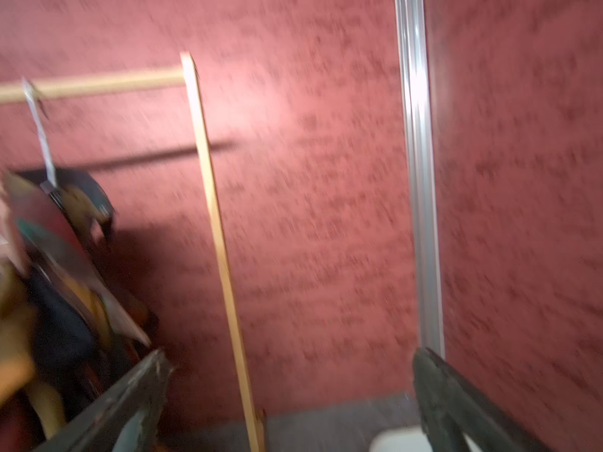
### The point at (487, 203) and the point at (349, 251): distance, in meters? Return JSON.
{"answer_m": 0.238}

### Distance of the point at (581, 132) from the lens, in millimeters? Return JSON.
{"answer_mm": 259}

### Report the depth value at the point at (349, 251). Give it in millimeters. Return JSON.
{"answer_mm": 528}

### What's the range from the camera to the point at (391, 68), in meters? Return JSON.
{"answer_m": 0.495}

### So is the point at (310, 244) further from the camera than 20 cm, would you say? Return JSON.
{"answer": true}

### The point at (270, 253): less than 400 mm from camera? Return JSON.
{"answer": false}

